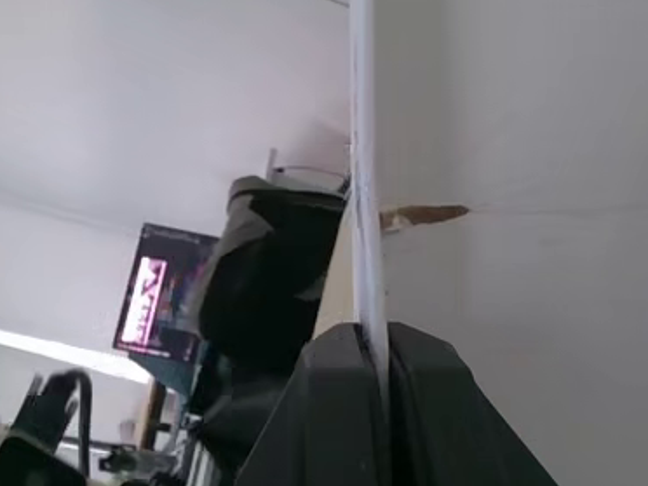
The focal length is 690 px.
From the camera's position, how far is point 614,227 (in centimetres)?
14.0

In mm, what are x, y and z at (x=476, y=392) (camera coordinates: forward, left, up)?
(75, -17, -16)

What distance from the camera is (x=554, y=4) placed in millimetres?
157

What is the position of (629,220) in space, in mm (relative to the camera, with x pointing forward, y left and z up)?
(141, -62, 4)

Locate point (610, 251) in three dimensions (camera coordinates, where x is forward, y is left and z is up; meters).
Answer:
(0.138, -0.057, -0.002)

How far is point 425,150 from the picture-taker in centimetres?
13.9

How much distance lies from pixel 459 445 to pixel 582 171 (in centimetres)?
9.1

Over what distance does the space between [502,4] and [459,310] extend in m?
0.07

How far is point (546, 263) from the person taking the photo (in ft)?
0.44

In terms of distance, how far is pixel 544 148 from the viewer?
0.14m

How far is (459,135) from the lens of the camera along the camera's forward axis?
142 mm

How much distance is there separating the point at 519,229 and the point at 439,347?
59 mm

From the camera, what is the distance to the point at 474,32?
0.502 ft

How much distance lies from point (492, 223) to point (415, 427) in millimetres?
72

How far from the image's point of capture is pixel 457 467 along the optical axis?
0.07 meters

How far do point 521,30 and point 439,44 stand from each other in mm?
19

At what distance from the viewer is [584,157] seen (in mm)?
143
